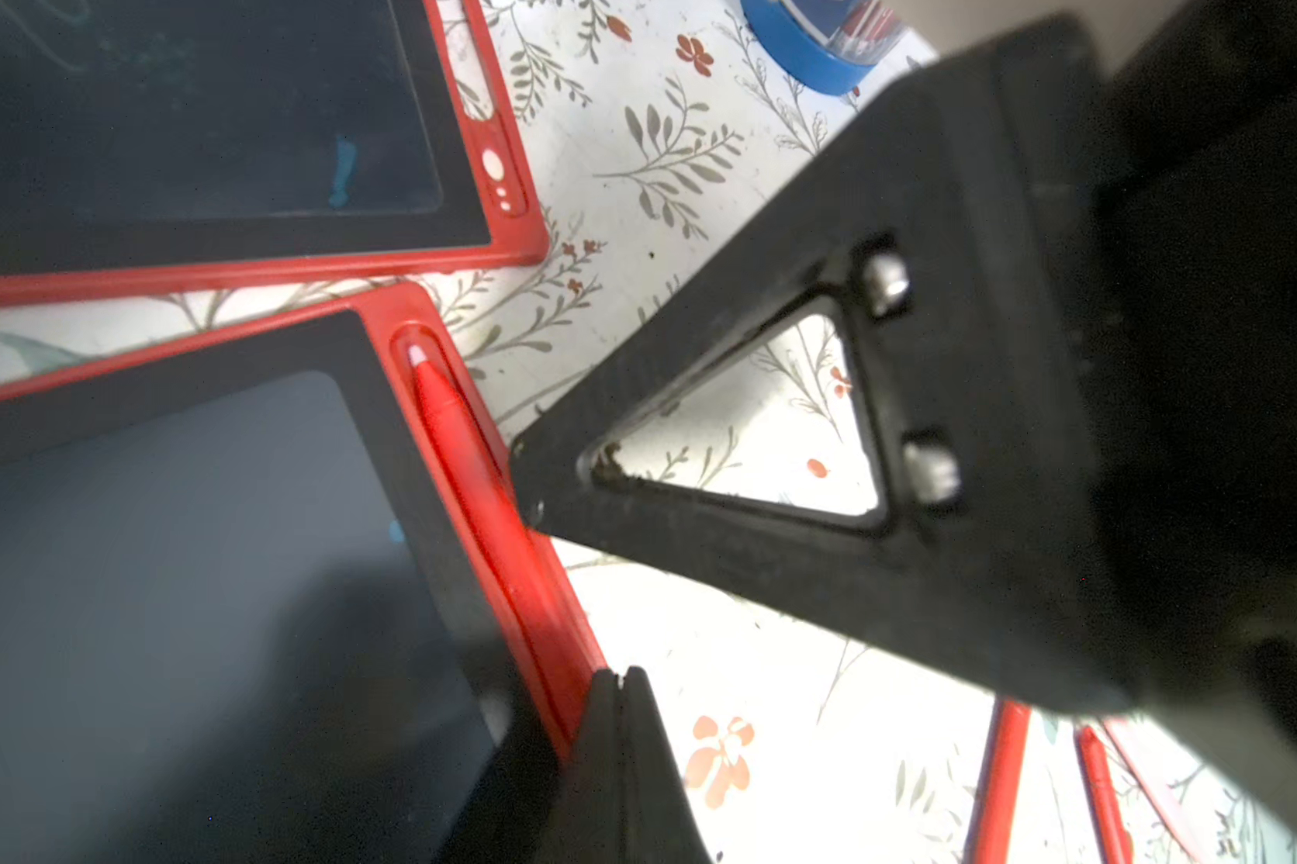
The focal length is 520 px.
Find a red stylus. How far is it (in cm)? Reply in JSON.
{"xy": [448, 419], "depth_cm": 10.7}
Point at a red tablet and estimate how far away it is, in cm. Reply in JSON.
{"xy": [210, 648], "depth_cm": 8.4}
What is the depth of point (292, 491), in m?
0.096
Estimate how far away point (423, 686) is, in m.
0.094
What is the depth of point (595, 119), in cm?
15.9
